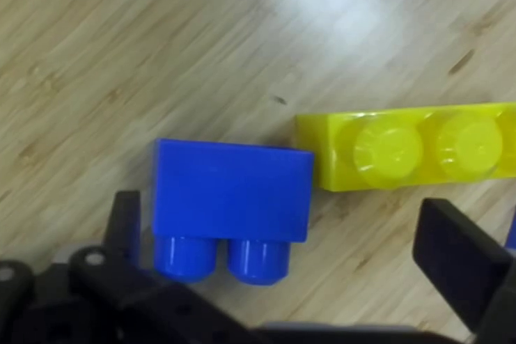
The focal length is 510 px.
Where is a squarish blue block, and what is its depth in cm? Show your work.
Position in the image: (234, 193)
Endpoints: (152, 209), (308, 218)
Apparent span = sqrt((308 - 152)^2 + (218 - 209)^2) = 156 px
Physical span: about 6.4 cm
Depth = focal length * physical span / apparent span = 510 * 6.4 / 156 = 20.9 cm
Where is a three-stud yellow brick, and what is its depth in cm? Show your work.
Position in the image: (441, 138)
Endpoints: (436, 106), (440, 184)
Apparent span = sqrt((440 - 436)^2 + (184 - 106)^2) = 78 px
Physical span: about 3.0 cm
Depth = focal length * physical span / apparent span = 510 * 3.0 / 78 = 19.6 cm
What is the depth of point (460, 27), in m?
0.246
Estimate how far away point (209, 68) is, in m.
0.231
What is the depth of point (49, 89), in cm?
22.1
